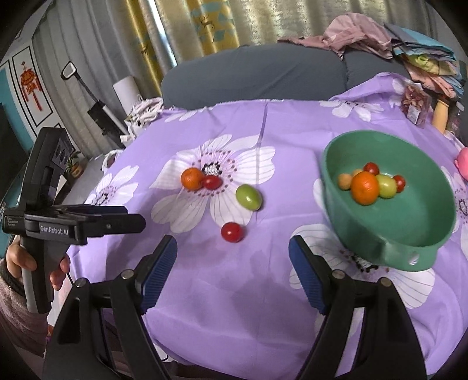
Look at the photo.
If you traced a finger across the picture starting from its right side, would it hit the shiny red fruit at (231, 231) after the orange at (364, 184)?
Answer:
Yes.
From the camera's view, which side of the green fruit at (249, 198) should you push, right or left, to slide it toward the orange at (364, 184)?
Answer:
Left.
